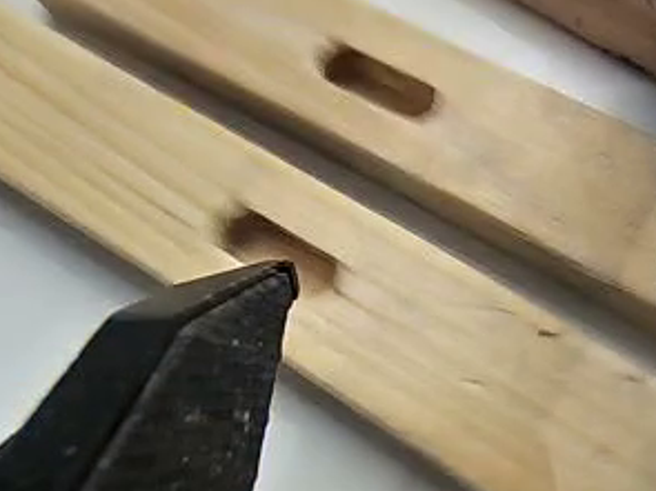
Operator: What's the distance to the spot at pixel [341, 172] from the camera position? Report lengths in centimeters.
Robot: Looks like 17 centimeters.
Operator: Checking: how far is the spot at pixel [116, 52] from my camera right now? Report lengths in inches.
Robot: Around 8 inches.
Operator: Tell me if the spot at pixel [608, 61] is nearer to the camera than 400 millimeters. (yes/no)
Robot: yes
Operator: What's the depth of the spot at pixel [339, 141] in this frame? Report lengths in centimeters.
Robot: Around 16 centimeters.
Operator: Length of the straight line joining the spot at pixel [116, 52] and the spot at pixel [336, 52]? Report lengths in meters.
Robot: That's roughly 0.07 meters.
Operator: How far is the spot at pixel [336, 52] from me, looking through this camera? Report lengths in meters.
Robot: That's 0.16 meters.
